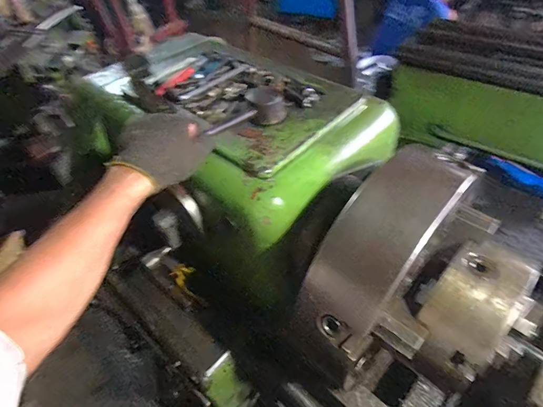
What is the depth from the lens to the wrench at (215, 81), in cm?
70.1
